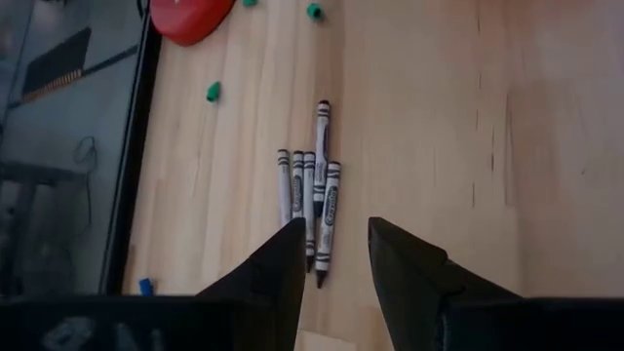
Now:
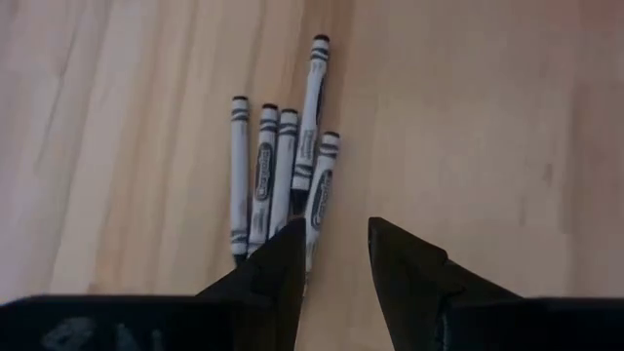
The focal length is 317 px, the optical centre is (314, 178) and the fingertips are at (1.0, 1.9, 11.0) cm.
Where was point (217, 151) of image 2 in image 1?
[274, 185]
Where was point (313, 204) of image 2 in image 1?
[325, 209]
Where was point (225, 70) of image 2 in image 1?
[274, 135]
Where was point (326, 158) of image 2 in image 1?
[331, 179]
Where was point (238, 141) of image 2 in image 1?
[282, 177]
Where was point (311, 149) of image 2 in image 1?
[322, 175]
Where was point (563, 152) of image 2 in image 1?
[501, 145]
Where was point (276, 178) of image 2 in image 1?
[304, 196]
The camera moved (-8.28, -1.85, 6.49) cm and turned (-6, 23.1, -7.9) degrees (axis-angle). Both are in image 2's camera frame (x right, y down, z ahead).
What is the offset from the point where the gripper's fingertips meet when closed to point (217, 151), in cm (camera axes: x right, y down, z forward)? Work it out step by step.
Match in image 1: (274, 185)
Lens distortion: small
Without the rotation = (274, 185) rotated by (6, -23.1, 7.9) degrees = (130, 134)
Parallax in x = 130 - 217 = -87 px
Pixels from centre = 130 - 314 = -184 px
Depth = (focal length * move right - pixels from centre * move ahead) / parallax = (317 * (-8.28) - (-184) * 6.49) / (-87) = (-2624.76 - (-1194.16)) / (-87) = -1430.6 / (-87) = 16.4 cm
Right of the camera = (x - centre x) * depth / focal length = (217 - 314) * 16.4 / 317 = -5.0 cm
Down from the camera = (y - centre y) * depth / focal length = (151 - 178) * 16.4 / 317 = -1.4 cm
From the fingertips = (right, down, depth) - fingertips = (-5.0, -1.4, 16.4) - (1.0, 1.9, 11.0) = (-6.0, -3.3, 5.4) cm
If I closed now, would that point be between the fingertips? no
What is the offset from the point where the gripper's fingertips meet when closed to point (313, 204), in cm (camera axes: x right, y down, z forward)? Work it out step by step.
Match in image 1: (325, 209)
Lens distortion: small
Without the rotation = (325, 209) rotated by (6, -23.1, 7.9) degrees = (190, 168)
Parallax in x = 190 - 313 = -123 px
Pixels from centre = 190 - 314 = -124 px
Depth = (focal length * move right - pixels from centre * move ahead) / parallax = (317 * (-8.28) - (-124) * 6.49) / (-123) = (-2624.76 - (-804.76)) / (-123) = -1820 / (-123) = 14.8 cm
Right of the camera = (x - centre x) * depth / focal length = (313 - 314) * 14.8 / 317 = 0.0 cm
Down from the camera = (y - centre y) * depth / focal length = (204 - 178) * 14.8 / 317 = 1.2 cm
From the fingertips = (right, down, depth) - fingertips = (0.0, 1.2, 14.8) - (1.0, 1.9, 11.0) = (-1.0, -0.7, 3.8) cm
If I closed now, would that point be between the fingertips? no
